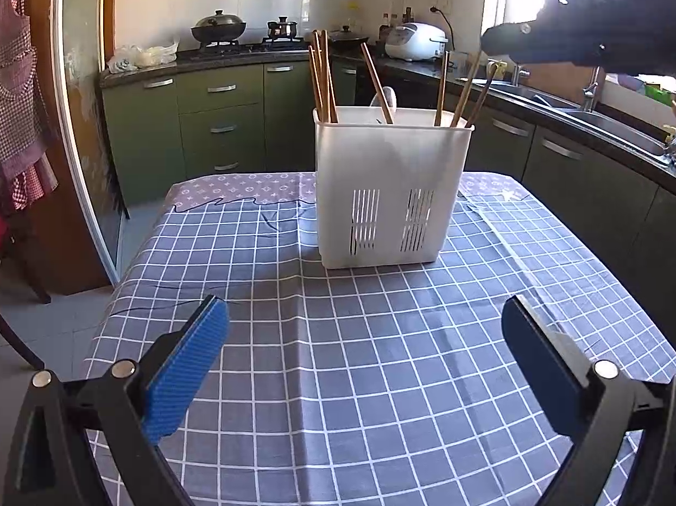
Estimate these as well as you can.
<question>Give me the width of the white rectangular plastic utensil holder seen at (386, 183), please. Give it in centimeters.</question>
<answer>13.7 centimeters</answer>
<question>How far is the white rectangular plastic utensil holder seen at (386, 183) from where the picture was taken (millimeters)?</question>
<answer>304 millimeters</answer>
